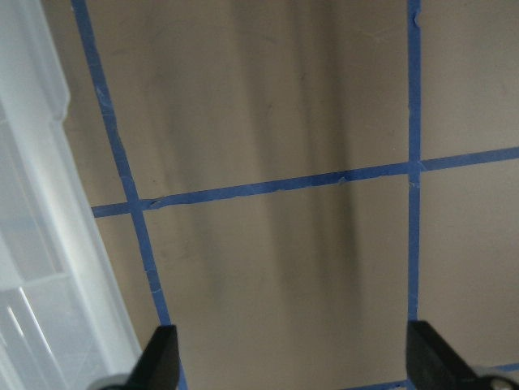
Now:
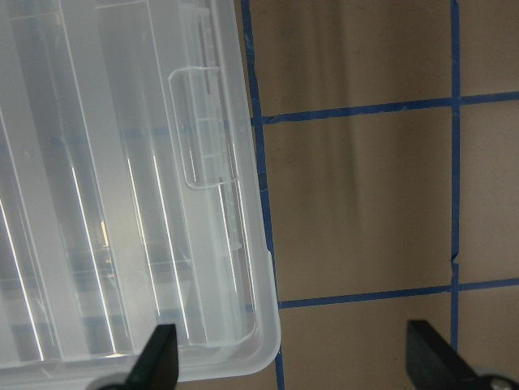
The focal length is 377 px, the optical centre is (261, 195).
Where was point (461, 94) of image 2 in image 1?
[423, 157]
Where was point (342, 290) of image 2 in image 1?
out of view
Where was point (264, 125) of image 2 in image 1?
[145, 211]
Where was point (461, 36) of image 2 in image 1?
[424, 76]
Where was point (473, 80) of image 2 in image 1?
[439, 138]
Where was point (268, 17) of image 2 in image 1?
[129, 59]
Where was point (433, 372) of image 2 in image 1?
on the gripper
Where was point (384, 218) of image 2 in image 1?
[320, 313]
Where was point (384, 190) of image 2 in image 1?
[319, 282]
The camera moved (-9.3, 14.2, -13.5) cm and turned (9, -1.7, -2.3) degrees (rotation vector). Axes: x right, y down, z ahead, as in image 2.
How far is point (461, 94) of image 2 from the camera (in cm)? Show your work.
In image 1: (423, 157)
Lens distortion: small
With the camera's turn undone = (423, 157) rotated by (-9, 1.7, 2.3) degrees = (436, 223)
Parallax in y = 223 - 94 = 129 px
Pixels from centre = 223 - 195 = 28 px
Depth = (focal length * move down - pixels from centre * move ahead) / parallax = (377 * 14.2 - 28 * (-13.5)) / 129 = (5353.4 - (-378)) / 129 = 5731.4 / 129 = 44.4 cm
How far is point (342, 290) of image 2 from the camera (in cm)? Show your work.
In image 1: out of view, so can't triangulate
Depth by eye ≈ 49.2 cm
